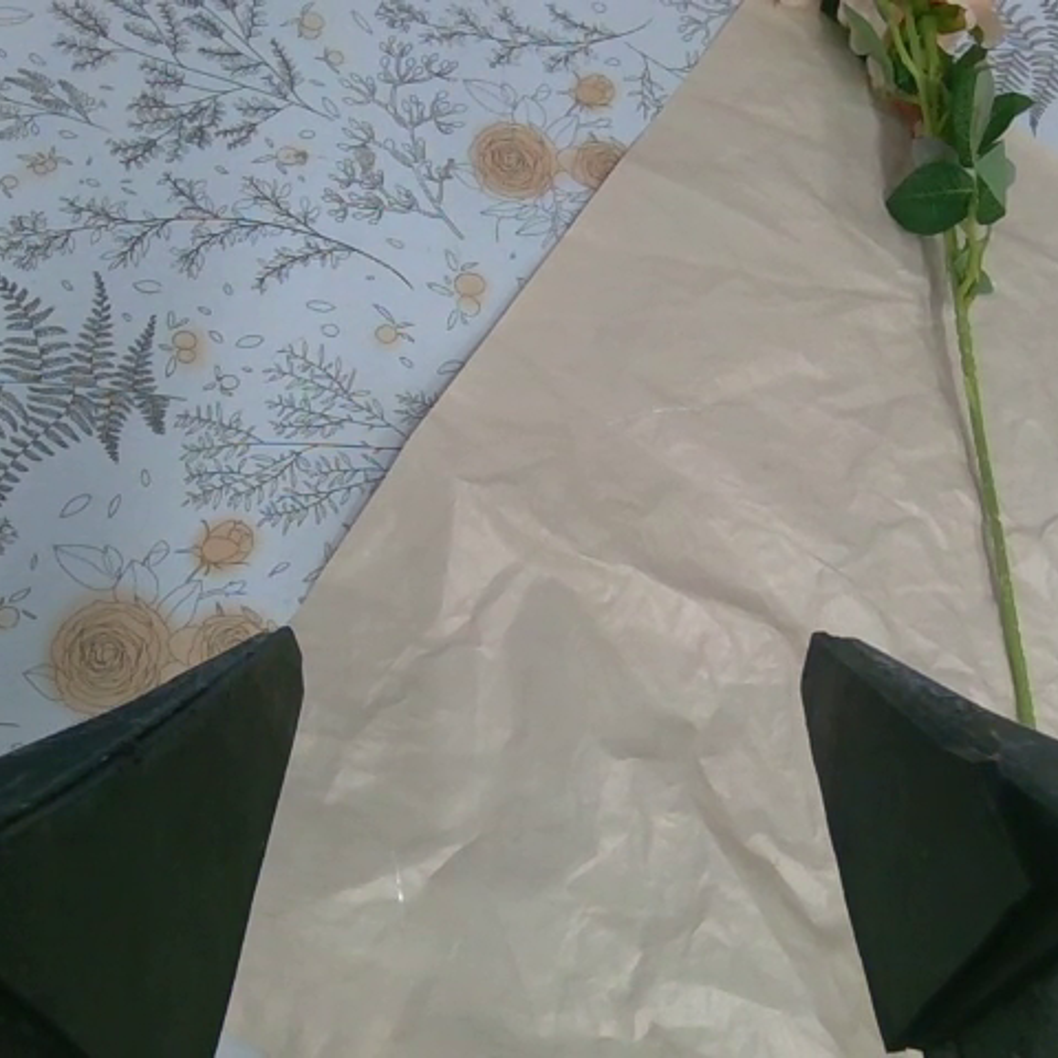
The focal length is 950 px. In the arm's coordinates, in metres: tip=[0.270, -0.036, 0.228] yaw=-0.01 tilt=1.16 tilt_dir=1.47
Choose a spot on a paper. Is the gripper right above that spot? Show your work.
Paper: at (679, 494)
Going straight down, the gripper lands at: (439, 744)
Gap right in the image ~ 0.095 m
Gap up in the image ~ 0.103 m
Image right, in the arm's axes = (cos(yaw), sin(yaw)) = (cos(-0.01), sin(-0.01)) = (1.000, -0.010)
Image up, in the arm's axes = (-sin(yaw), cos(yaw)) = (0.010, 1.000)
Move = gap right * image right + gap up * image up = 0.095 * (1.000, -0.010) + 0.103 * (0.010, 1.000) = (0.096, 0.102) m
New position = tip + move = (0.270, -0.036) + (0.096, 0.102) = (0.366, 0.066) m
Distance to move = sqrt(0.096**2 + 0.102**2) = 0.140 m
Lined up (within 0.02 m)? 0.140 >= 0.02, so no
